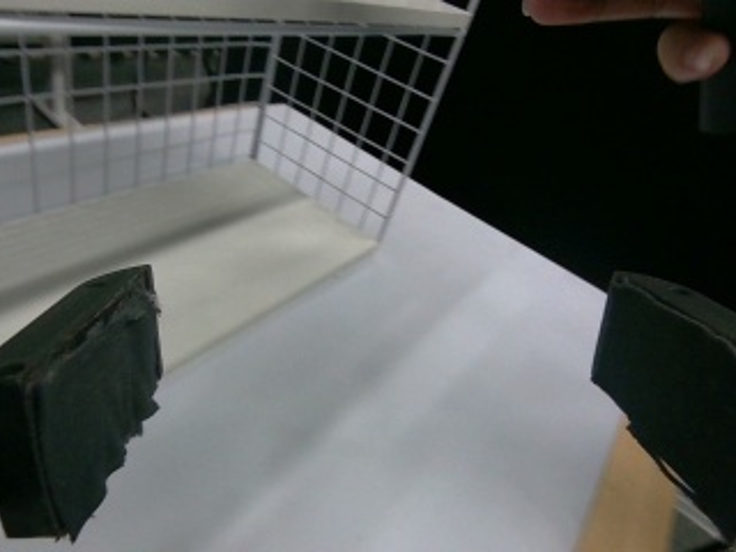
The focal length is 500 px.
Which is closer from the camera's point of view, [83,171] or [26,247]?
[26,247]

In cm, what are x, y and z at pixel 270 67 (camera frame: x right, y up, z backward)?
(-8.6, 18.1, -42.8)

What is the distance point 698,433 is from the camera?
7.6 centimetres

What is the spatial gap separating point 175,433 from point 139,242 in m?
0.143

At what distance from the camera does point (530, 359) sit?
396mm

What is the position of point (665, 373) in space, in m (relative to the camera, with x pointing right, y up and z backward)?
(0.047, -0.016, -0.082)

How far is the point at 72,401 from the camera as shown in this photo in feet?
0.204

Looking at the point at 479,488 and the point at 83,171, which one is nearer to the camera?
the point at 479,488

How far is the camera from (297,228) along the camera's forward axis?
406 mm

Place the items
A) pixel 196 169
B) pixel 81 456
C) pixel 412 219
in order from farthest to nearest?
1. pixel 412 219
2. pixel 196 169
3. pixel 81 456

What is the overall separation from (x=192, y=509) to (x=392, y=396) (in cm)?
13.9

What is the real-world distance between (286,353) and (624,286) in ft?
0.825

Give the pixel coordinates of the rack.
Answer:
[192,95]

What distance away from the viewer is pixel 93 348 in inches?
2.64

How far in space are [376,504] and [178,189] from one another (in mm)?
279

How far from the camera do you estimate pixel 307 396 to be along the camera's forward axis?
0.297 metres

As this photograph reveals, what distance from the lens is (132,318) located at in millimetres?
77

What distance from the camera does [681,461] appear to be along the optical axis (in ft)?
0.259
